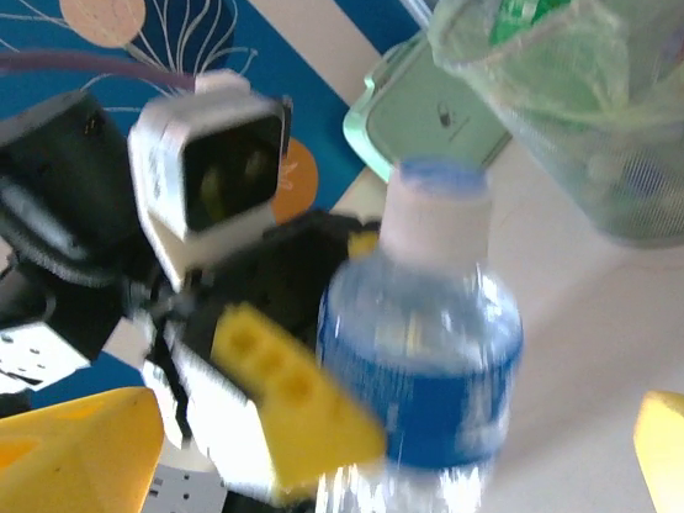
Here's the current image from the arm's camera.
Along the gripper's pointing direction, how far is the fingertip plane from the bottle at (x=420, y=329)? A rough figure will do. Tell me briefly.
Around 39 mm to go.
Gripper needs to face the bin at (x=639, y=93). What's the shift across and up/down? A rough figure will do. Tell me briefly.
Approximately 181 mm to the right and 9 mm up.
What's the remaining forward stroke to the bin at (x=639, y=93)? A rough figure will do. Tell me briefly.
305 mm.
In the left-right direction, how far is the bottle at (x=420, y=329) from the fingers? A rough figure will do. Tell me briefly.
6 mm to the right, more or less.
